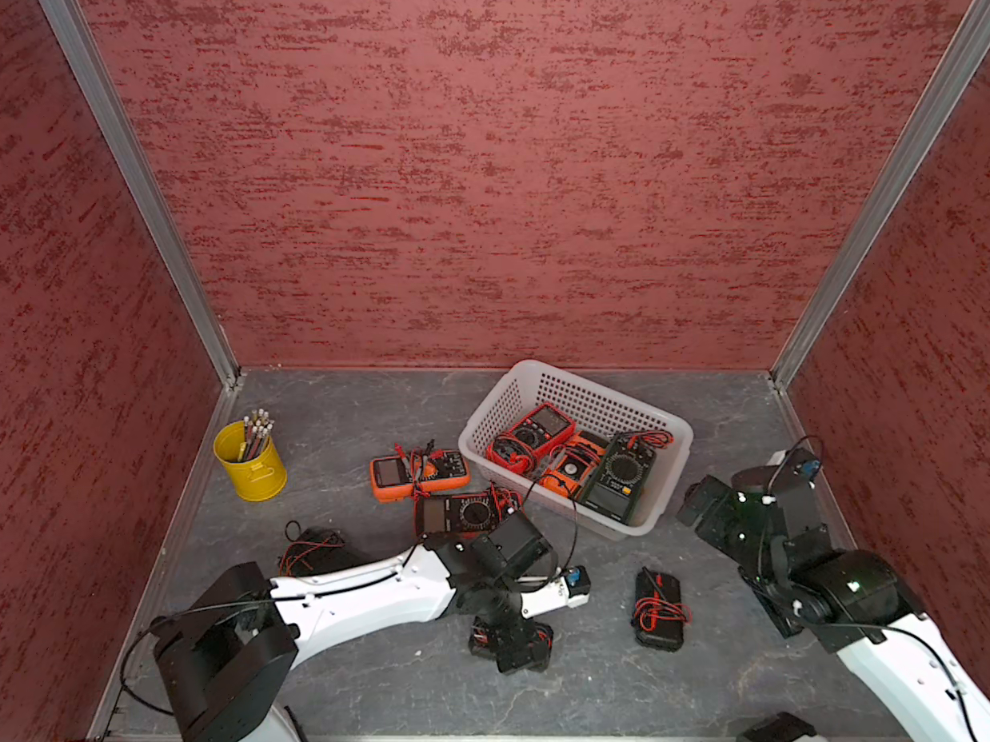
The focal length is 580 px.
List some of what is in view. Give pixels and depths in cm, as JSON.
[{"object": "pens in cup", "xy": [258, 424], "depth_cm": 91.2}]
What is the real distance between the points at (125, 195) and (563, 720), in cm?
103.5
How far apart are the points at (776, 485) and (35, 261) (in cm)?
89.3
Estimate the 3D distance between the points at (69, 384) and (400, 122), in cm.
59.9
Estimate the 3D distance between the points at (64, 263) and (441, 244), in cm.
55.9
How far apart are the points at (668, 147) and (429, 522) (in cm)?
70.9
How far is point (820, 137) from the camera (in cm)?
89.3
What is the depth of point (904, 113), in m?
0.87
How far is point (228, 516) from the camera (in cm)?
102.0
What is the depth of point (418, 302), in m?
1.13
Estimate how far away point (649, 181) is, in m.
0.94
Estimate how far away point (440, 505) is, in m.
0.99
